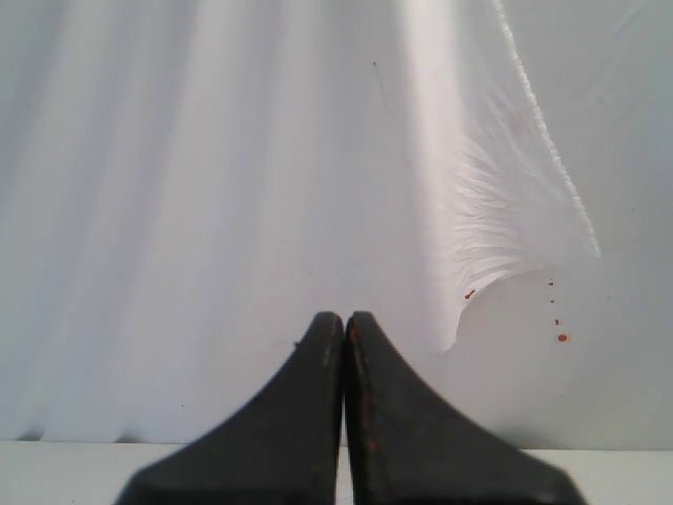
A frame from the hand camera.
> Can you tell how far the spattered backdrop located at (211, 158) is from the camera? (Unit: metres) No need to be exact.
That's 0.63m.
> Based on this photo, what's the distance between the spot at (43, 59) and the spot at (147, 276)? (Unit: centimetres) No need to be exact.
It's about 30cm.
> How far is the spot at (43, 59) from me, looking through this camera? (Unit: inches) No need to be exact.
The camera is 26in from the spot at (43, 59).
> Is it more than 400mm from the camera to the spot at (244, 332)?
Yes.
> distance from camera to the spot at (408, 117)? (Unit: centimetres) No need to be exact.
Roughly 53cm from the viewpoint.
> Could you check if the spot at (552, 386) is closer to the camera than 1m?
Yes.
